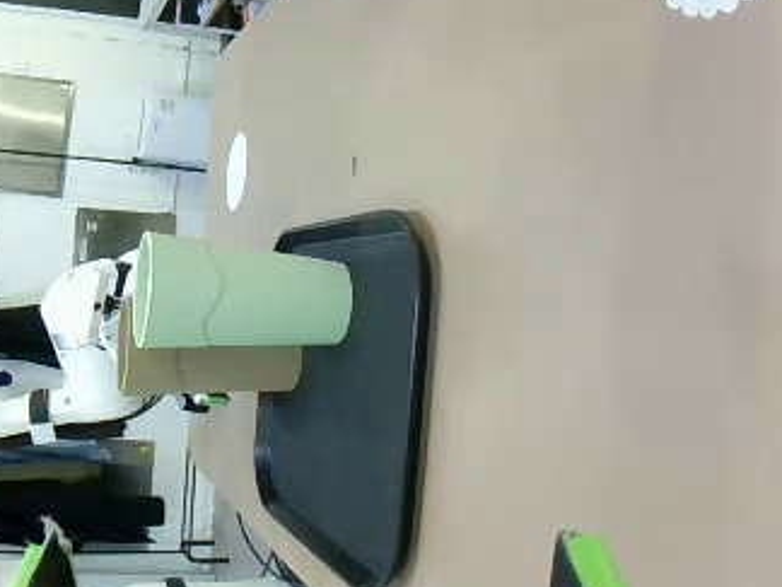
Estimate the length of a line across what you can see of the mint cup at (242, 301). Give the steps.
Physical size ≈ 6.8 cm
Edges: (242, 252), (242, 344)
Apparent size = 344 − 252 = 92 px
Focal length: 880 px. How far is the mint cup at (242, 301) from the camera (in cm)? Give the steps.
Depth = focal length × physical size ÷ apparent size = 880 × 6.8 ÷ 92 = 65.0 cm
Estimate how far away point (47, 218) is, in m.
4.265
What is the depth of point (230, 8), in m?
3.681
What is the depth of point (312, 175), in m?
0.785
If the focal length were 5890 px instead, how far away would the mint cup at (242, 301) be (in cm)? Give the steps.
Depth = focal length × physical size ÷ apparent size = 5890 × 6.8 ÷ 92 = 435.3 cm
